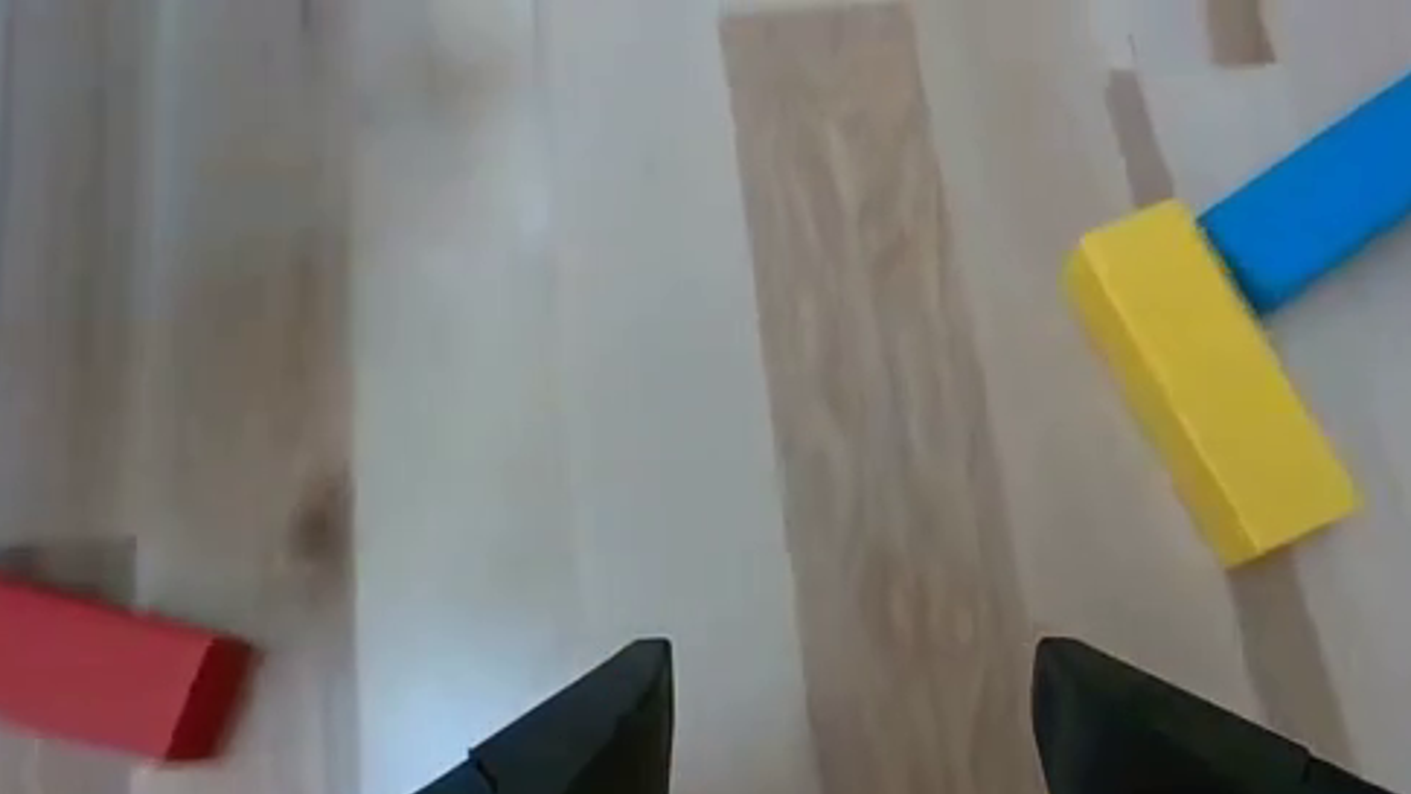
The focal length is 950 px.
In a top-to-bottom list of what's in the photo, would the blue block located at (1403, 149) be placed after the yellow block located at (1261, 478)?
no
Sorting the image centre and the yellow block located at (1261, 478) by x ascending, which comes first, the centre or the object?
the centre
